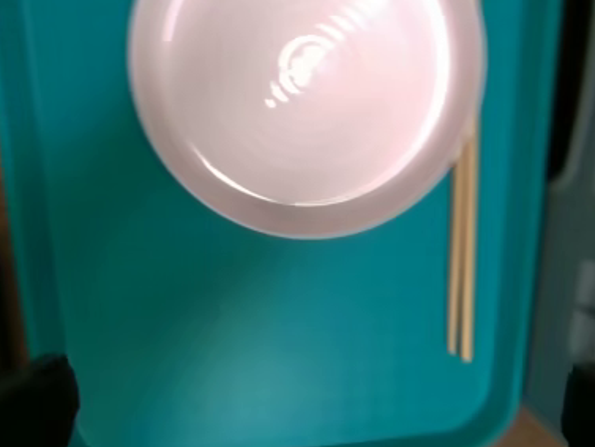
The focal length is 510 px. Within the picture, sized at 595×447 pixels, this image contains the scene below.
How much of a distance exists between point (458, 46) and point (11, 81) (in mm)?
238

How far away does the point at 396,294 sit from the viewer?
1.073ft

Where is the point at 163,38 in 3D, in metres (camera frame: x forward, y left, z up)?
(0.264, 0.069, 0.096)

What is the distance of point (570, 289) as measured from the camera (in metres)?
0.29

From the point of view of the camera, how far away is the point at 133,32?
0.25 metres

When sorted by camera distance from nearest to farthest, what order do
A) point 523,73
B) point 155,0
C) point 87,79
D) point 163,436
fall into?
point 155,0, point 87,79, point 523,73, point 163,436

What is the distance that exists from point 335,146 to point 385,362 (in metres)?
0.15

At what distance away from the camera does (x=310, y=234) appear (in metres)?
0.29

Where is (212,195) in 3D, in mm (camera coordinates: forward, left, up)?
(284, 46, 16)

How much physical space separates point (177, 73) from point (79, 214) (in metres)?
0.10

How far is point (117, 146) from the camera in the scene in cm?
28.6

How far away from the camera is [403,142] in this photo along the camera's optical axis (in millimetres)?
296

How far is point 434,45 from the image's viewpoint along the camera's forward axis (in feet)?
0.93

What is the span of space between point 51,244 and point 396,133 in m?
0.21

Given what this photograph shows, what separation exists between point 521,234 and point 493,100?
3.38 inches

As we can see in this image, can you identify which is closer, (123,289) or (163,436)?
(123,289)

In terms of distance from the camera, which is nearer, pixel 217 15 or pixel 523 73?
pixel 217 15

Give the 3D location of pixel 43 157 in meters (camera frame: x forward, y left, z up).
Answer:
(0.283, 0.138, 0.036)

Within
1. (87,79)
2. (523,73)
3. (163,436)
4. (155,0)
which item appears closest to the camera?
(155,0)

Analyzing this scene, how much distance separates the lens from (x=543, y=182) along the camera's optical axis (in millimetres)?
305

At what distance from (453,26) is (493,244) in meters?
0.14

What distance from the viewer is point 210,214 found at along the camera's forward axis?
301mm

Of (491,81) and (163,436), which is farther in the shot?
(163,436)
